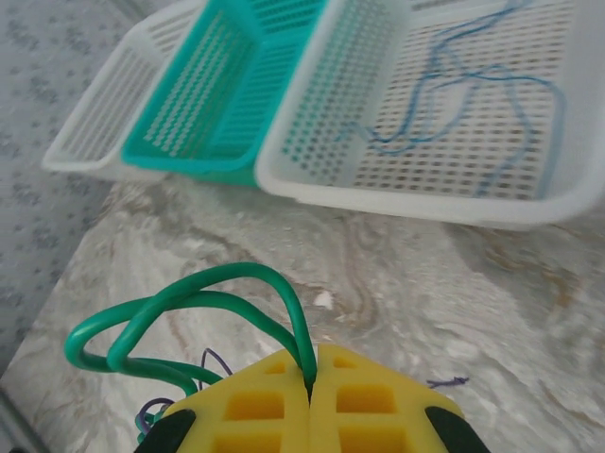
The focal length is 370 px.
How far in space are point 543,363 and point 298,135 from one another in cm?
27.9

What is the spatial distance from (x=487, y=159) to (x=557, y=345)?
6.59 inches

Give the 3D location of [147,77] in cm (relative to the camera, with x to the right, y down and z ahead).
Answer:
(-32.5, -31.1, 76.4)

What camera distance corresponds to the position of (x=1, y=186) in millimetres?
615

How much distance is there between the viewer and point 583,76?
0.314m

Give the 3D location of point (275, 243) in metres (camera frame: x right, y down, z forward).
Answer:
(-0.033, 0.020, 0.432)

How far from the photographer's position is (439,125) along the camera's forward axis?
38.2 centimetres

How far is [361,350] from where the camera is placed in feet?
1.076

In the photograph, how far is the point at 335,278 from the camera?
1.223 ft

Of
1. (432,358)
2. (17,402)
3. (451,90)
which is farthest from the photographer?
(17,402)

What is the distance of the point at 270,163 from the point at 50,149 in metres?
0.521

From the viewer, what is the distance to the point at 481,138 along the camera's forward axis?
0.352 meters

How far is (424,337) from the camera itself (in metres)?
0.306

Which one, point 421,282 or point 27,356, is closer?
point 421,282

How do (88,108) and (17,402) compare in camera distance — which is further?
(88,108)

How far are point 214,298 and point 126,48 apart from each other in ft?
2.700

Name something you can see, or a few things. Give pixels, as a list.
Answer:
- thin green flexible cable [194,303]

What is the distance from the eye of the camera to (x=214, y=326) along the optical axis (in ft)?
1.394
